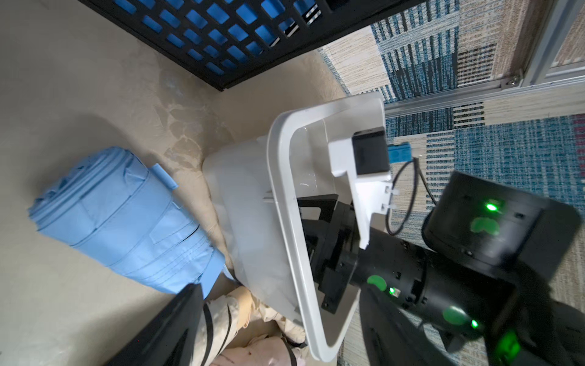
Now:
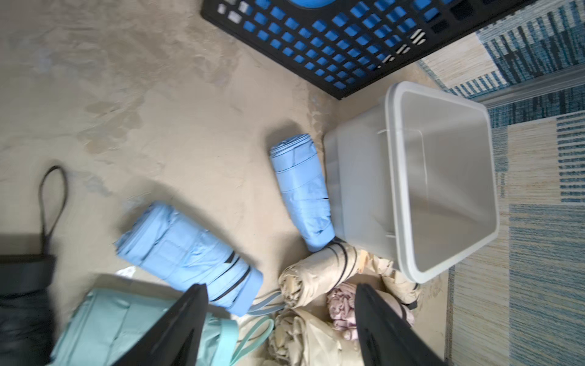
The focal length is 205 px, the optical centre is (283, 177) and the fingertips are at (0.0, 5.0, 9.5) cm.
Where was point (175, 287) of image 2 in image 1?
out of view
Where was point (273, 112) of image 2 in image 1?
[74, 102]
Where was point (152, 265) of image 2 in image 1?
out of view
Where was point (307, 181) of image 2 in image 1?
[144, 233]
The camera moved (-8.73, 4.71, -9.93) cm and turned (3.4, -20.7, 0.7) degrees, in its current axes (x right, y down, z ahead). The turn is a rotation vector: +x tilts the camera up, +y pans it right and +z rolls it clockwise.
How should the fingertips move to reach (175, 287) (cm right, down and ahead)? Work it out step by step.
Same point in image 1: out of view, so can't triangulate
Estimated depth ≈ 20.6 cm
Right of the camera ≈ -10.8 cm
Down from the camera ≈ 10.4 cm
From the fingertips = (right, down, depth) - fingertips = (-10.8, 10.4, 20.6) - (0.0, 5.0, 9.5) = (-10.8, 5.4, 11.1) cm
Would the fingertips close on that exact spot? no
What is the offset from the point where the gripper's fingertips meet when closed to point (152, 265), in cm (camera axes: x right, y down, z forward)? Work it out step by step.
Same point in image 1: out of view, so can't triangulate
Estimated depth ≈ 18.8 cm
Right of the camera ≈ -12.0 cm
Down from the camera ≈ 7.6 cm
From the fingertips = (right, down, depth) - fingertips = (-12.0, 7.6, 18.8) - (0.0, 5.0, 9.5) = (-12.0, 2.6, 9.3) cm
Would the fingertips close on that exact spot? no
